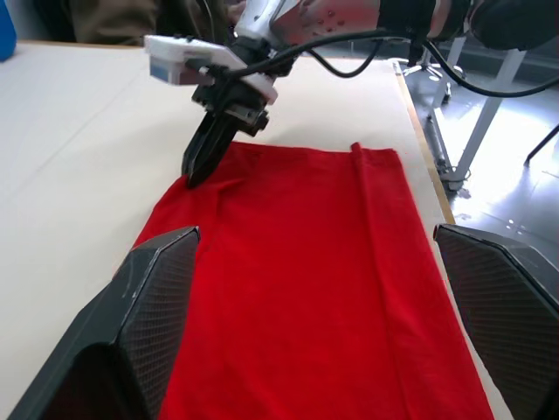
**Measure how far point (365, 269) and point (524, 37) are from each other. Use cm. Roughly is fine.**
about 23 cm

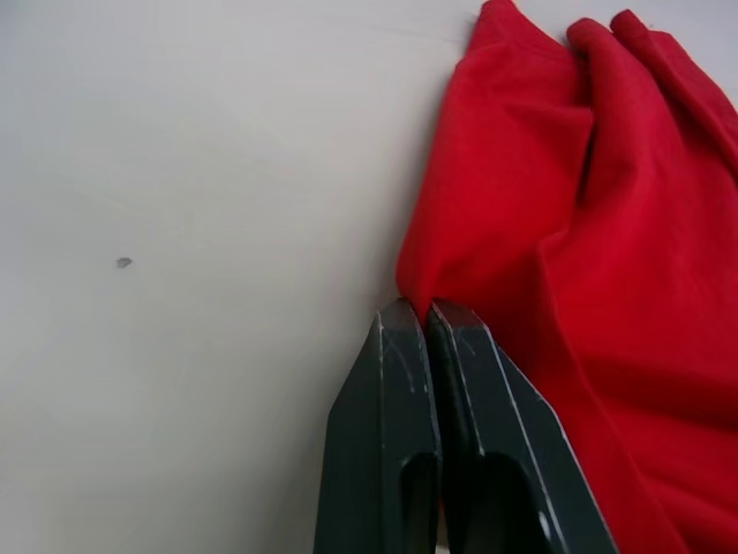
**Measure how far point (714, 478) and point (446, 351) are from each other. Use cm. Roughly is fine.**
about 6 cm

